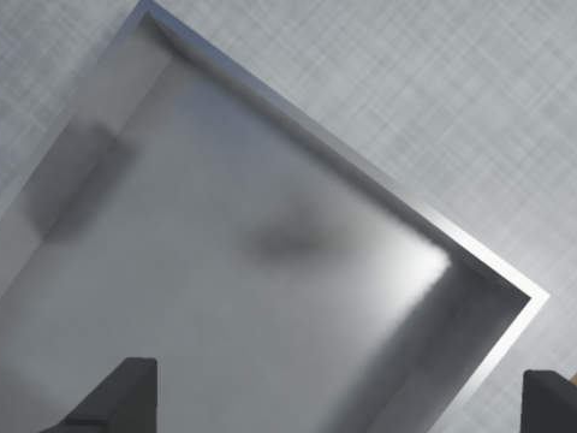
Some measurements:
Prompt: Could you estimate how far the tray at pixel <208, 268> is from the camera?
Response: Estimated at 230 millimeters.

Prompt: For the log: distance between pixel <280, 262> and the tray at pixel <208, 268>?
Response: Somewhere around 39 millimeters.

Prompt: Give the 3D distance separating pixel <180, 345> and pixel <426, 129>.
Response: They're about 175 millimeters apart.

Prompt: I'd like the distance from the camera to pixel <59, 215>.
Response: Close to 231 millimeters.

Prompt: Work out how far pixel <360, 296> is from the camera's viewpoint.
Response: Its depth is about 229 millimeters.

